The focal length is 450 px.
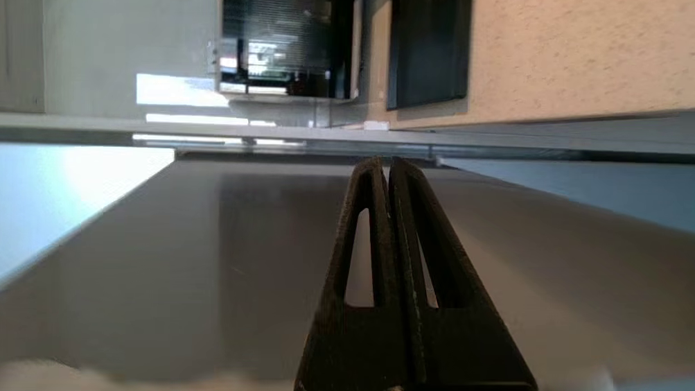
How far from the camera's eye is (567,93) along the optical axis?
1.142 ft

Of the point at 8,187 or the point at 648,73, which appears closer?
the point at 648,73

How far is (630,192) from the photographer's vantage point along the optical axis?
0.820 m

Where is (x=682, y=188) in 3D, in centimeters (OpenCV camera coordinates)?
(65.4, -1.4, 86.1)

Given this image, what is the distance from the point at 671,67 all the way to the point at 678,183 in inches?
30.29

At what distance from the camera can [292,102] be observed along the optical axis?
870mm

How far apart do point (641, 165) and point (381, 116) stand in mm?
535

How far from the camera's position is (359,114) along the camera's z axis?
0.889m

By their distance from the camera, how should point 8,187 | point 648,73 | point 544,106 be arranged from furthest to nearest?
point 8,187 → point 544,106 → point 648,73

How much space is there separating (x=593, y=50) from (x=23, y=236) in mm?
748

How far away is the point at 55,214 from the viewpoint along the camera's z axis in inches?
25.47

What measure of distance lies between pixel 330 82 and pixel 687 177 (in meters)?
0.743

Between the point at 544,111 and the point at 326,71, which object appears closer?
the point at 544,111

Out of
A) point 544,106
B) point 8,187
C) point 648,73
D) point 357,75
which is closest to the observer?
point 648,73

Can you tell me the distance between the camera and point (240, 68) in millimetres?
821

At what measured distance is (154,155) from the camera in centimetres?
66.0

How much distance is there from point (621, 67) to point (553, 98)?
0.072 metres

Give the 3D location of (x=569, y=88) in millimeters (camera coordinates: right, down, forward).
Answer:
(174, -84, 346)

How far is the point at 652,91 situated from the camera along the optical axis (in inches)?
10.61

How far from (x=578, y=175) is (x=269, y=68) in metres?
0.604

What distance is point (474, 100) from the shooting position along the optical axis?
1.621 feet

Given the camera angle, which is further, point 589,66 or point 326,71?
point 326,71

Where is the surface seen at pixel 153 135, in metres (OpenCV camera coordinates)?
(-0.300, -0.092, 0.684)
